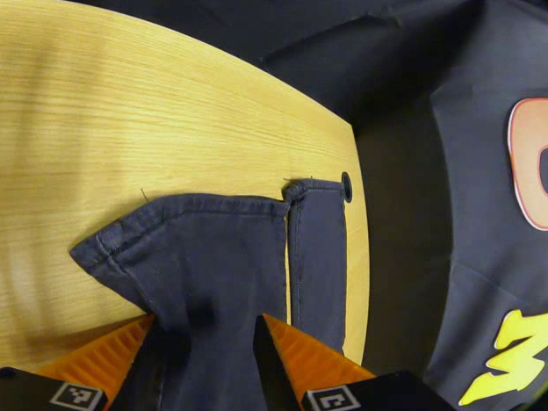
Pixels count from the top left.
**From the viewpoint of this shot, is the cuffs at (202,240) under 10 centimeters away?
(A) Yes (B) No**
B

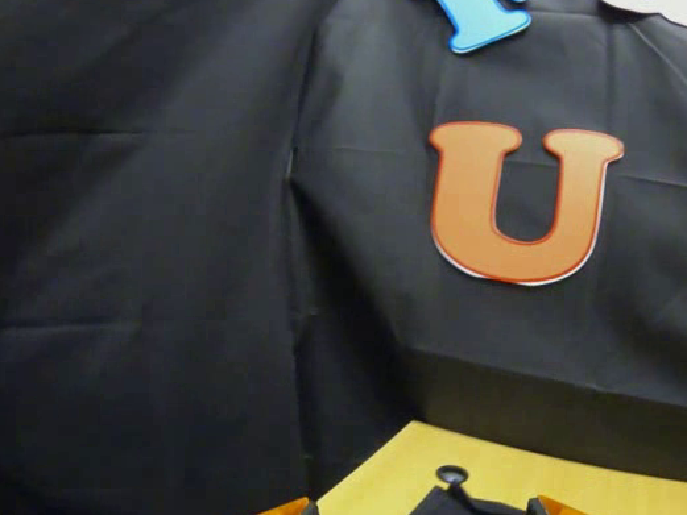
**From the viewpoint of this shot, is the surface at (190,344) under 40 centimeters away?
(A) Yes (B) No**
B

